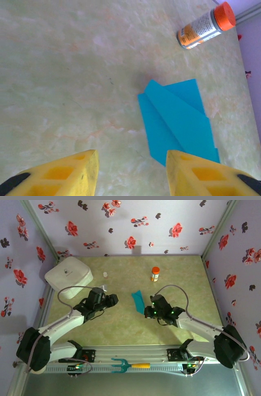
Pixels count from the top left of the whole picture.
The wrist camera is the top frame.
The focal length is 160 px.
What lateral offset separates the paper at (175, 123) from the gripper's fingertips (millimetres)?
right by 60
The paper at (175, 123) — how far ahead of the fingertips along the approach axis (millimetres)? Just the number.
113
